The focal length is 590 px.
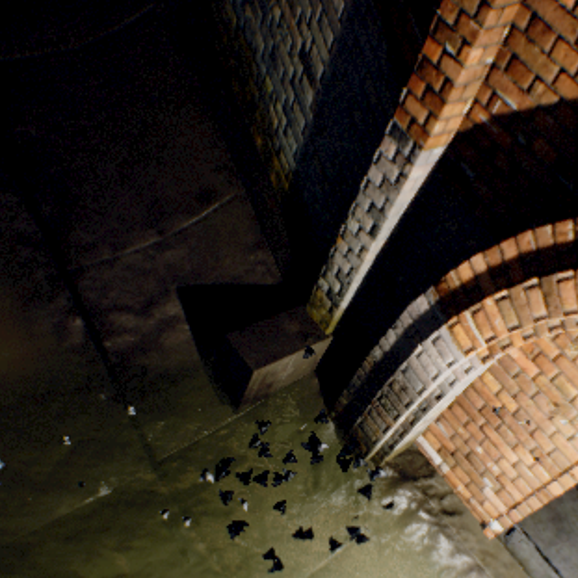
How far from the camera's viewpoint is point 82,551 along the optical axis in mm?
3644

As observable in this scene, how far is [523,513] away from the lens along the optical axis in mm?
3685

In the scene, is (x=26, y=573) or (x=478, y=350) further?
(x=26, y=573)

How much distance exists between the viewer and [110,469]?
4.01m

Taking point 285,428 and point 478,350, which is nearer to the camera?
point 478,350

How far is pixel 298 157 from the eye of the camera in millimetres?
4352

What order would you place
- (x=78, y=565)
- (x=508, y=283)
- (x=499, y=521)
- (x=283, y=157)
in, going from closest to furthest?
(x=508, y=283) < (x=78, y=565) < (x=499, y=521) < (x=283, y=157)

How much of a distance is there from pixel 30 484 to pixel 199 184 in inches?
94.3

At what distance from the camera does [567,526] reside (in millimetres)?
4280

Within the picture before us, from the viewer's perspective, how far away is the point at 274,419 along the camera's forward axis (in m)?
4.42

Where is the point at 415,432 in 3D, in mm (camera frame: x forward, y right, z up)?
(3959, 881, -1004)

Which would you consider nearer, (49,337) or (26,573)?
(26,573)

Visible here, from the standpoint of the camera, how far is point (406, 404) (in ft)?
11.9

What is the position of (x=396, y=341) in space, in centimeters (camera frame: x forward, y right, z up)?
(362, 67, -34)

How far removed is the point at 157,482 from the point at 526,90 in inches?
129

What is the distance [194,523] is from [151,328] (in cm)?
141

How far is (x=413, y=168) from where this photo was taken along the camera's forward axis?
3304mm

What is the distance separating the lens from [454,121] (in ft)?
10.5

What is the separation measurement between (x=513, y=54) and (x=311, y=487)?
2.92 m

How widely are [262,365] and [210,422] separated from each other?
0.74 metres

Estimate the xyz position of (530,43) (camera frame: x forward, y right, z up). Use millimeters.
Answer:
(2810, 1084, 1052)

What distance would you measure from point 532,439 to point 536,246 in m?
1.43

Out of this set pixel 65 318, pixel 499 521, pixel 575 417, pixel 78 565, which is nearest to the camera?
pixel 575 417
